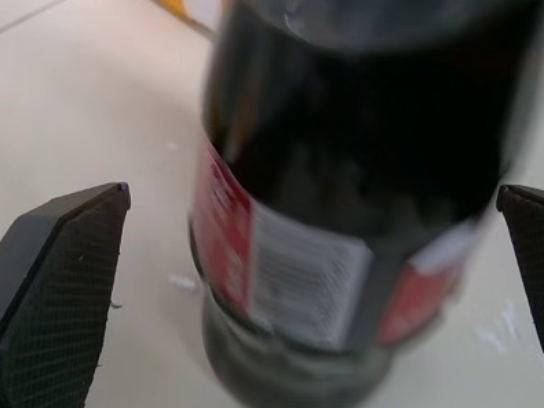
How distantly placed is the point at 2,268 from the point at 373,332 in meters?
0.067

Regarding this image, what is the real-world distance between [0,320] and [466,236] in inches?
2.97

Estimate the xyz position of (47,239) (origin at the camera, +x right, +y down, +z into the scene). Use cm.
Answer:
(-3.0, 0.5, 7.3)

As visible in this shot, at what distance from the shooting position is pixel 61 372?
7.3 cm

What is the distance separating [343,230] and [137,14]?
220 mm

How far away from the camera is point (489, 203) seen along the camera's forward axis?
0.319 feet

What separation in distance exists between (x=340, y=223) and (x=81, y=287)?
39 mm

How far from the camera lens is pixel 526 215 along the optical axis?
93mm

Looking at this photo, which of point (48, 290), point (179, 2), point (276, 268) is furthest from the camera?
point (179, 2)

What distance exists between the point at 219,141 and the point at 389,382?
118mm

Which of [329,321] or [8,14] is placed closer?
[329,321]

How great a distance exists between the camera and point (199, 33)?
25.1 cm

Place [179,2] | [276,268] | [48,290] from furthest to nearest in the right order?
[179,2] → [276,268] → [48,290]

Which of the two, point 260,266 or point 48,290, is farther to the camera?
point 260,266

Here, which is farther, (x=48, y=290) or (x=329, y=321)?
(x=329, y=321)

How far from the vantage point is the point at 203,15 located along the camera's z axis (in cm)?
22.9

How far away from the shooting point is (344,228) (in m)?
0.075

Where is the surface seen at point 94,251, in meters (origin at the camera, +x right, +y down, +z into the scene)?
(-0.028, 0.007, 0.086)

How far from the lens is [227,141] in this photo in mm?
74

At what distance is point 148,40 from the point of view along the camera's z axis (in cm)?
24.8

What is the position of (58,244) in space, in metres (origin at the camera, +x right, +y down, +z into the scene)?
(-0.029, 0.005, 0.074)

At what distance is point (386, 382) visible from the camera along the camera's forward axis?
0.166m
